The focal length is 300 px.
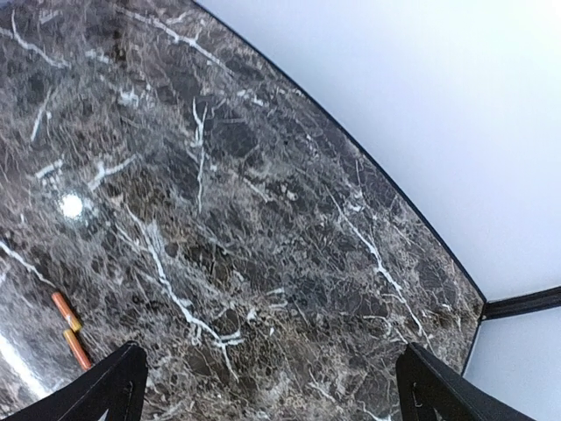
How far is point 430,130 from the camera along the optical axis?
419mm

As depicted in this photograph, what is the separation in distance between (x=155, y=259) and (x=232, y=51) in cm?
36.6

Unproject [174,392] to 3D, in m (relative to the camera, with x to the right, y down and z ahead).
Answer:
(-0.101, 0.187, 0.262)

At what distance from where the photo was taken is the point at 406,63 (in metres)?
0.38

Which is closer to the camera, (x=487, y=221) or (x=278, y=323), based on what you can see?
(x=278, y=323)

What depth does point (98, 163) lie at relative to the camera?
0.31 m

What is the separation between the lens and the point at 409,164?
1.584 ft

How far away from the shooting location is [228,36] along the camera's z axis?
0.47 m

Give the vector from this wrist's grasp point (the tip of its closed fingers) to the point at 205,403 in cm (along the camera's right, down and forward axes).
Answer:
(-7.1, 15.1, 17.6)

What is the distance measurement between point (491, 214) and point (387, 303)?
0.824 feet

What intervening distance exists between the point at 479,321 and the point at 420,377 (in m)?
0.60

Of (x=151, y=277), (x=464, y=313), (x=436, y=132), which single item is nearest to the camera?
(x=151, y=277)

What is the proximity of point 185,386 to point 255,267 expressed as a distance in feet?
0.52

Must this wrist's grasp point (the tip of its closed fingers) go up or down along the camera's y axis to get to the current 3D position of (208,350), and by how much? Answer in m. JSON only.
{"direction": "down", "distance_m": 0.096}

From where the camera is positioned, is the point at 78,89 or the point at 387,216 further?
the point at 387,216

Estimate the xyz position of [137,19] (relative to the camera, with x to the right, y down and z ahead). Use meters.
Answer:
(-0.234, -0.332, 0.413)

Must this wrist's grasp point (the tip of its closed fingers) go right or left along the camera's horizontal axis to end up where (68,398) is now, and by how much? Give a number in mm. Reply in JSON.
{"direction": "left", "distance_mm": 52}

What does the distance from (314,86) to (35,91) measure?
450mm

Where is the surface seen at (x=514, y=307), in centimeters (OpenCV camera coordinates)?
(51.3, 20.3, 47.2)

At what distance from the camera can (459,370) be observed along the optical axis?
1.372ft

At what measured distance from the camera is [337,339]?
35.5 centimetres

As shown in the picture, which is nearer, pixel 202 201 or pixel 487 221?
pixel 202 201

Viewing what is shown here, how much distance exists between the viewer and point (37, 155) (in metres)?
0.28

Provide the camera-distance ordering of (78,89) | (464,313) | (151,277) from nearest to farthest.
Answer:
(151,277)
(78,89)
(464,313)

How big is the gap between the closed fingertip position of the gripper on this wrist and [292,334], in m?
0.26

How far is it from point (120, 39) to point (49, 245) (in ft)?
1.10

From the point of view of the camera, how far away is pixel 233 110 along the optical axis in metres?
0.42
